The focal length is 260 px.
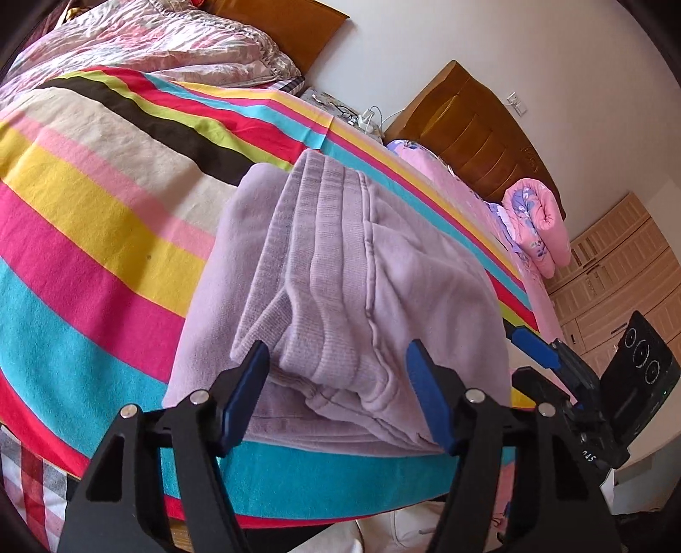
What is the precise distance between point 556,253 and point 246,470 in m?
1.962

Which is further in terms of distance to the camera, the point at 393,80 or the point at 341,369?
the point at 393,80

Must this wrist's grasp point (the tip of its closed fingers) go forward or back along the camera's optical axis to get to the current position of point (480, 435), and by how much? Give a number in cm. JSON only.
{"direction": "back", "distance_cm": 7.5}

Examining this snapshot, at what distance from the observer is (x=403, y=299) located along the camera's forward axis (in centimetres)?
17.3

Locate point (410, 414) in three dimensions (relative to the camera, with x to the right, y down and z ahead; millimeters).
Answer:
(39, 74, 127)

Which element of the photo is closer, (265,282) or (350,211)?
(265,282)

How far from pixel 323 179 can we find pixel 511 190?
5.989ft

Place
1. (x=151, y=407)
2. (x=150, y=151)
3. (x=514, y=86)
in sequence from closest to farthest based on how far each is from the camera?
1. (x=151, y=407)
2. (x=150, y=151)
3. (x=514, y=86)

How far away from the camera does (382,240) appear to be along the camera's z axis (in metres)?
0.188

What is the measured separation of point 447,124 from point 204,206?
1524mm

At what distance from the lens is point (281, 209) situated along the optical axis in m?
0.173

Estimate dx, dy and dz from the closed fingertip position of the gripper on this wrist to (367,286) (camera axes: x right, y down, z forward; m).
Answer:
(0.018, -0.030, 0.030)

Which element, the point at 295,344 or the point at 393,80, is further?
the point at 393,80

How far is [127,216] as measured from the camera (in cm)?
13.4

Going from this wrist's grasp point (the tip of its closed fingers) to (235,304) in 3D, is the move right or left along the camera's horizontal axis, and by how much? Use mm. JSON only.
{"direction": "left", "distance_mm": 56}

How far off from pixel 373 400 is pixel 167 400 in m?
0.103

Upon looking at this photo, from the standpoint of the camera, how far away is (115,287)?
0.117 metres

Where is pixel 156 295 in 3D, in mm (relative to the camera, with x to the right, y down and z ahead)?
(-115, 10, 137)

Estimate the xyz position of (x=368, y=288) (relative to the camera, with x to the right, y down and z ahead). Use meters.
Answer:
(0.018, 0.005, 0.160)

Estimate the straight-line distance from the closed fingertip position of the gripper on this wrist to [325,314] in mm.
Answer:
19

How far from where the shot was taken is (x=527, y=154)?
1345mm

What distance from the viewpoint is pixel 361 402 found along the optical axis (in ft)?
0.405

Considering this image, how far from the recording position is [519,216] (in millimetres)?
1362

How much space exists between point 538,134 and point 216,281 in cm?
217.4

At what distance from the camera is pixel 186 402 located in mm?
67

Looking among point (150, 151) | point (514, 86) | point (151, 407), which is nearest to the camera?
point (151, 407)

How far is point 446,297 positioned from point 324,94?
1501mm
